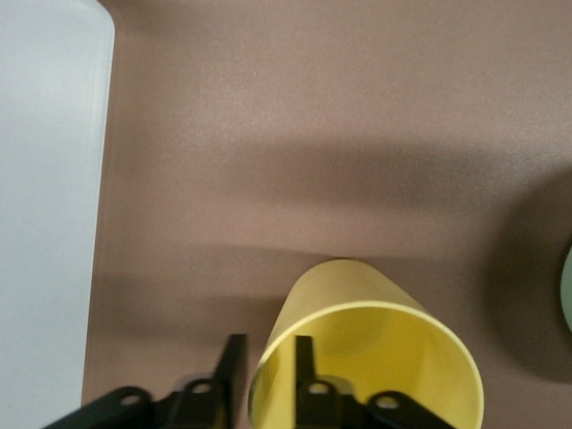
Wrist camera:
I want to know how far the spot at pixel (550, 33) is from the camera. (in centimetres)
18.2 centimetres
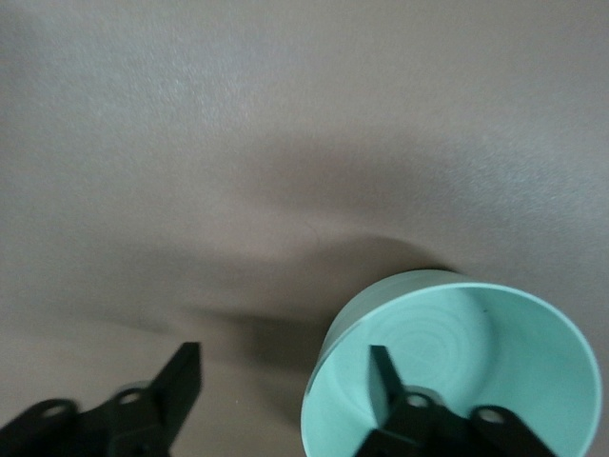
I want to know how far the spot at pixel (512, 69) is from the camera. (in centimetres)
15.7 centimetres
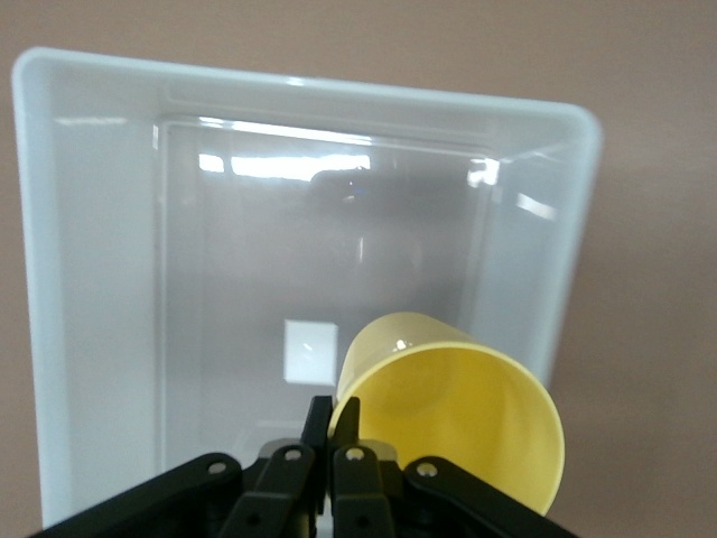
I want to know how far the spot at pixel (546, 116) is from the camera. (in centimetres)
18.2 centimetres
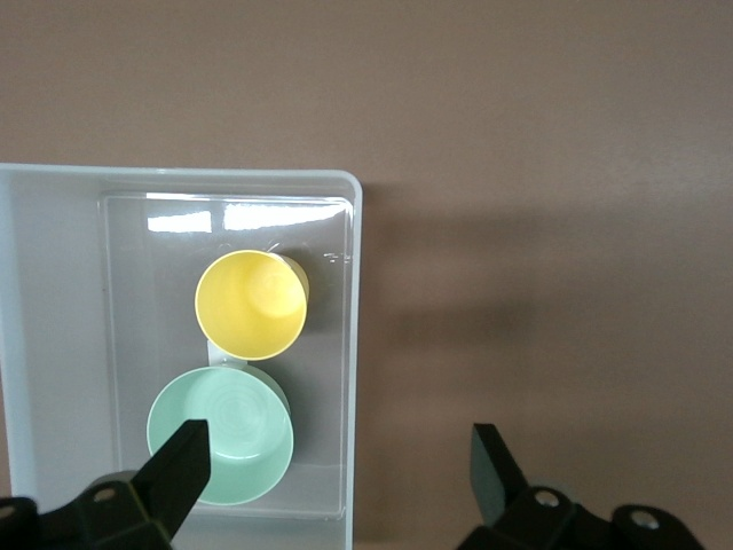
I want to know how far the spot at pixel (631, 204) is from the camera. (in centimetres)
37.2 centimetres
